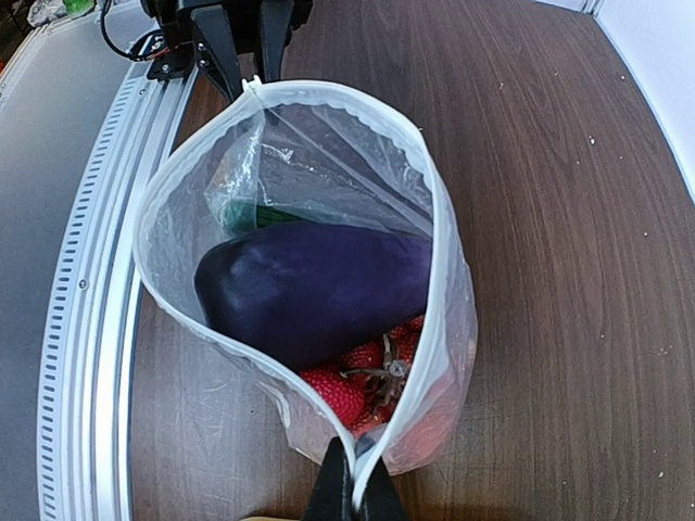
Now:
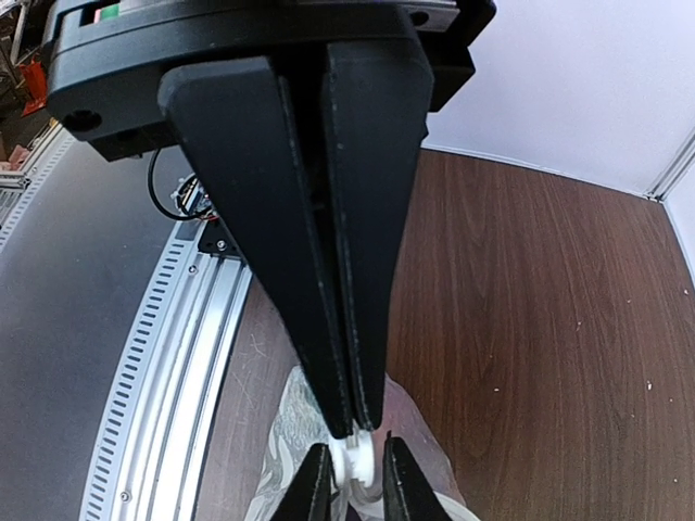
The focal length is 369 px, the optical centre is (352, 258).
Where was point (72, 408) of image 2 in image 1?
[42, 230]
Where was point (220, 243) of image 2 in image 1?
[165, 67]
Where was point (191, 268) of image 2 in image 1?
[142, 91]
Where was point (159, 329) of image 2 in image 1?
[115, 141]
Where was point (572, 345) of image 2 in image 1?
[497, 99]
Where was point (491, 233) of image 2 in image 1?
[405, 26]
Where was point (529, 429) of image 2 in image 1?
[461, 161]
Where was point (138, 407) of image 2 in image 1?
[97, 204]
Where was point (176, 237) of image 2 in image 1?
[129, 78]
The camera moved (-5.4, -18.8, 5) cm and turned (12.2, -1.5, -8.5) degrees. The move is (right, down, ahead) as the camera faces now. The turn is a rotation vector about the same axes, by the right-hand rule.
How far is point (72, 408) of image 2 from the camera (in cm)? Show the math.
Match in image 1: (42, 230)
Lens distortion: too large to triangulate
Estimated depth ≈ 31.2 cm
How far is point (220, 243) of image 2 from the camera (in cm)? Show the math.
Match in image 1: (165, 67)
Lens distortion: too large to triangulate
Estimated depth ≈ 43.2 cm
